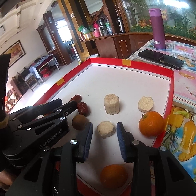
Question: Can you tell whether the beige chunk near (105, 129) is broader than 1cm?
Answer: yes

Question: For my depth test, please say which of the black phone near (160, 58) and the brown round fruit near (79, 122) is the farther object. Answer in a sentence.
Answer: Between the brown round fruit near (79, 122) and the black phone near (160, 58), the one that lies farther from the camera is the black phone.

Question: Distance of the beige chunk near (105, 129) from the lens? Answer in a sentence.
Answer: Along the camera's viewing axis, the beige chunk near (105, 129) is 12.2cm out.

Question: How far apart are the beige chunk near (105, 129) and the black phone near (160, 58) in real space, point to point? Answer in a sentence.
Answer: As the crow flies, the beige chunk near (105, 129) to the black phone near (160, 58) is 28.2cm.

